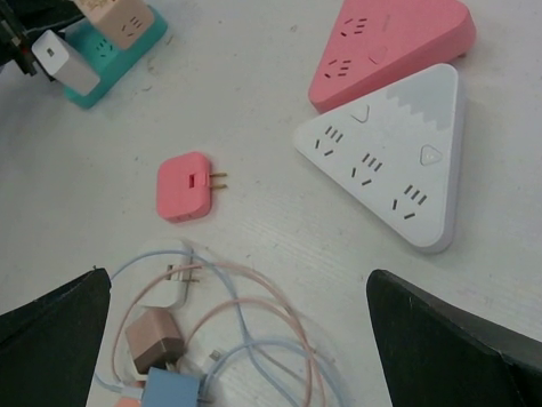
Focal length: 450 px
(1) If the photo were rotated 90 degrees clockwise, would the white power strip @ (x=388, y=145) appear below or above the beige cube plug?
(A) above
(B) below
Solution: B
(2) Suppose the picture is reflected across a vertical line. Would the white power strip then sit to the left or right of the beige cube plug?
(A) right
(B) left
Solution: B
